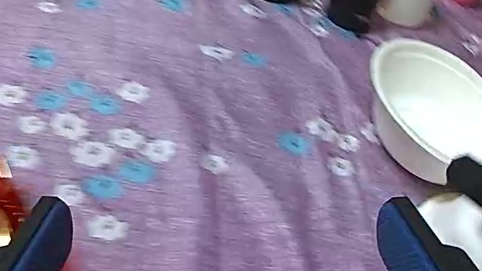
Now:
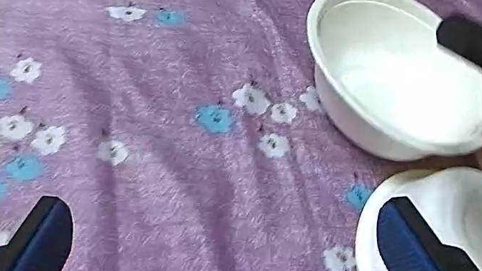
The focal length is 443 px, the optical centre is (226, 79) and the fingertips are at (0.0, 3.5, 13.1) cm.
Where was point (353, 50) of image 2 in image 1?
[406, 95]
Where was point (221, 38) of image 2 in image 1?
[295, 79]
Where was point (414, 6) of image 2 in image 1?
[455, 61]
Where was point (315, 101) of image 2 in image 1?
[373, 134]
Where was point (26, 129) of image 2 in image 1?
[137, 140]
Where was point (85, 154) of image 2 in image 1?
[191, 163]
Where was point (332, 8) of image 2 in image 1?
[389, 59]
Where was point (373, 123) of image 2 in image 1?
[426, 149]
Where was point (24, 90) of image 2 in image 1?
[133, 108]
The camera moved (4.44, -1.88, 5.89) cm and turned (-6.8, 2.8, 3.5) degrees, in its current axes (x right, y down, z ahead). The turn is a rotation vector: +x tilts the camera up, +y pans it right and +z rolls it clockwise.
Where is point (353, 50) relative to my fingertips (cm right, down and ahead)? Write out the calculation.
In image 1: (406, 95)
Lens distortion: too large to triangulate
Depth: about 33.6 cm
Right of the camera: about 10.0 cm
Down from the camera: about -2.3 cm
From the fingertips = (right, down, depth) - fingertips = (10.0, -2.3, 33.6) - (0.0, 3.5, 13.1) = (10.0, -5.8, 20.5) cm
Between the fingers? no
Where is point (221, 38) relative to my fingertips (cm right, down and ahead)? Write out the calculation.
In image 1: (295, 79)
Lens distortion: small
Corrected for the turn = (295, 79) rotated by (6.8, -2.8, -3.5) degrees = (272, 23)
Disparity in x = 272 - 221 = 51 px
Pixels from centre = 272 - 226 = 46 px
Depth = (focal length * move right - pixels from centre * move ahead) / disparity = (443 * 4.44 - 46 * 5.89) / 51 = (1966.92 - 270.94) / 51 = 1695.98 / 51 = 33.3 cm
Right of the camera = (x - centre x) * depth / focal length = (221 - 226) * 33.3 / 443 = -0.4 cm
Down from the camera = (y - centre y) * depth / focal length = (38 - 79) * 33.3 / 443 = -3.1 cm
From the fingertips = (right, down, depth) - fingertips = (-0.4, -3.1, 33.3) - (0.0, 3.5, 13.1) = (-0.4, -6.6, 20.2) cm
Between the fingers? no
